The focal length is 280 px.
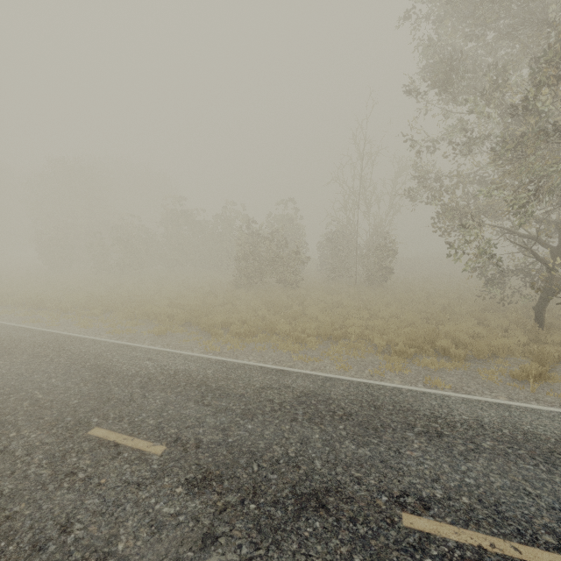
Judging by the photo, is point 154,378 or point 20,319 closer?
point 154,378

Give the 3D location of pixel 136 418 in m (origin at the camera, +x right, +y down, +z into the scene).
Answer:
(-2.68, 2.56, 5.21)

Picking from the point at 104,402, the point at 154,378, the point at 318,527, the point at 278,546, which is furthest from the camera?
the point at 154,378

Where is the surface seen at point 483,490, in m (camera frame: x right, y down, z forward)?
(2.75, 2.84, 3.80)

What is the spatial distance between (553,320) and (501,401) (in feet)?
28.3

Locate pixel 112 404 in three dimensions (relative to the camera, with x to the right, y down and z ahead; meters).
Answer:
(-3.37, 2.49, 5.64)

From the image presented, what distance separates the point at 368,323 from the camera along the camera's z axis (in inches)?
480

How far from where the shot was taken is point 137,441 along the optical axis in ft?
15.1

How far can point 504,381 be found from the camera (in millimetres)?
7336

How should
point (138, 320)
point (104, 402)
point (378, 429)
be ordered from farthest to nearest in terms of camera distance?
point (138, 320) → point (104, 402) → point (378, 429)

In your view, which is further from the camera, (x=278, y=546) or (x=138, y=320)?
(x=138, y=320)

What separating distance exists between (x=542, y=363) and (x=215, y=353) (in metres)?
9.47

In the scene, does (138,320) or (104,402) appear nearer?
(104,402)

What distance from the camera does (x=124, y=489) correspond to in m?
3.74

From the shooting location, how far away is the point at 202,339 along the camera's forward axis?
33.1 feet

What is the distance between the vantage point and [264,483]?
3.85 metres

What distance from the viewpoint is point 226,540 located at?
3131 mm

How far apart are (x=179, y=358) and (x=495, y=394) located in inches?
323

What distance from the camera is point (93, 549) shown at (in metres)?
3.03

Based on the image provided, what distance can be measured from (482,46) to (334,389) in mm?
13671

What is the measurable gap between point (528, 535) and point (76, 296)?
1757cm

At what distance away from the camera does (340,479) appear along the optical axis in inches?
155
